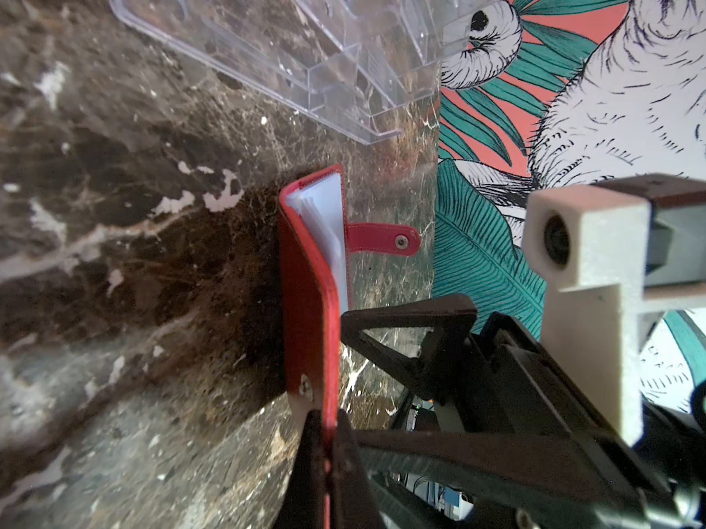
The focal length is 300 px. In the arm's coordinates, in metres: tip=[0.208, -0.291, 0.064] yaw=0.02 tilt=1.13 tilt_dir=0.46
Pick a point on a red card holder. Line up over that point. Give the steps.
Red card holder: at (321, 309)
Spot straight below the gripper: (208, 390)
Gap right in the picture ≈ -0.004 m
Gap up in the picture ≈ 0.036 m
Picture right, in the arm's axes = (cos(yaw), sin(yaw)) = (cos(0.02), sin(0.02)) = (1.000, 0.020)
Picture up, in the arm's axes = (-sin(yaw), cos(yaw)) = (-0.020, 1.000)
Move = gap right × picture right + gap up × picture up = -0.004 × (1.000, 0.020) + 0.036 × (-0.020, 1.000) = (-0.005, 0.036) m
New position = tip + move = (0.208, -0.291) + (-0.005, 0.036) = (0.203, -0.255) m
Length of the move = √((-0.005)² + 0.036²) = 0.036 m
Lined up before moving (within 0.02 m)? 0.036 ≥ 0.02, so no
